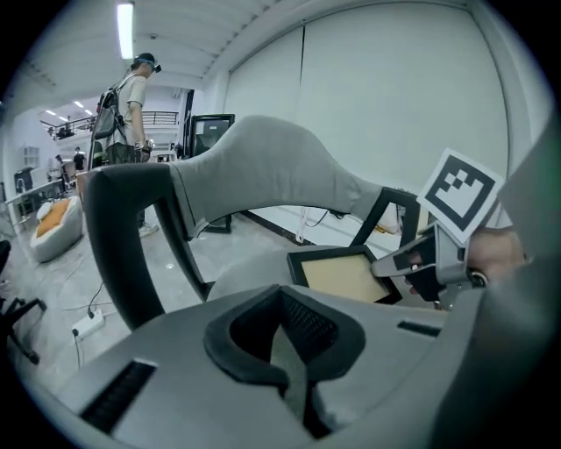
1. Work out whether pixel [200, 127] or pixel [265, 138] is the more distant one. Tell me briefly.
Pixel [200, 127] sits farther back.
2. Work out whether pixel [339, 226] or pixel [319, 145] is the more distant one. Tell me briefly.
Pixel [339, 226] sits farther back.
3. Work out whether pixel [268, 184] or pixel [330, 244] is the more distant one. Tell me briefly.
Pixel [330, 244] sits farther back.
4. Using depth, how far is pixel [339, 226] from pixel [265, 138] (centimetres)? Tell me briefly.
Estimated: 73.5 cm.
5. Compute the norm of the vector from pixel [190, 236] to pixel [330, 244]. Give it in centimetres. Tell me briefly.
Roughly 91.1 cm in a straight line.
